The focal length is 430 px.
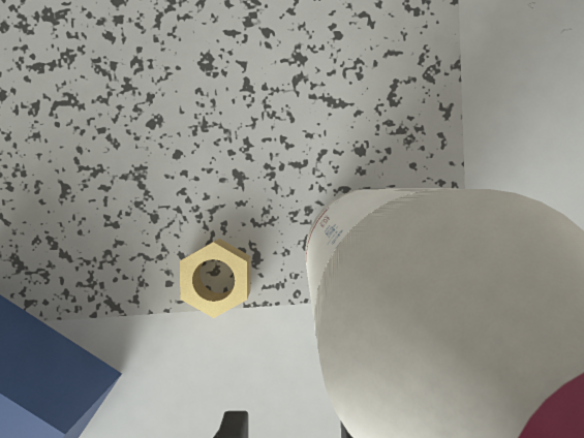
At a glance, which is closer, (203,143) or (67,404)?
(67,404)

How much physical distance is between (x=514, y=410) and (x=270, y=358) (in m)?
0.19

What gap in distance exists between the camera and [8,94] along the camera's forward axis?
8.66 inches

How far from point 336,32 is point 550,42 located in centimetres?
10.7

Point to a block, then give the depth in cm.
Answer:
(26, 387), 18.2 cm

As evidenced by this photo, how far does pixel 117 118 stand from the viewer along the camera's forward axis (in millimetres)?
220

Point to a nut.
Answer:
[207, 296]

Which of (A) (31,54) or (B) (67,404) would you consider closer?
(B) (67,404)

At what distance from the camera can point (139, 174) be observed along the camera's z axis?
0.22 m

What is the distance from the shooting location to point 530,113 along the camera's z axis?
8.62 inches

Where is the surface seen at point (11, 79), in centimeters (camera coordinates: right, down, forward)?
(-13.9, -6.9, 22.0)

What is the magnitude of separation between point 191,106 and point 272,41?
0.169 feet

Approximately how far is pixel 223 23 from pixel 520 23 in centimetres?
14.8

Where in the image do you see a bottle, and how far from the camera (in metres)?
(470,333), 0.062 metres

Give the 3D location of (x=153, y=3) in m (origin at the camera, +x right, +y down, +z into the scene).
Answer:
(-0.068, -0.106, 0.216)

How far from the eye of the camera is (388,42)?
217mm

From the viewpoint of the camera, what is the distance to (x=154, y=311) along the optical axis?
0.23 m

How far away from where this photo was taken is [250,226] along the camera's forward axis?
22.4 centimetres

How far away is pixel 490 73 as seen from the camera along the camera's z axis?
0.715 feet
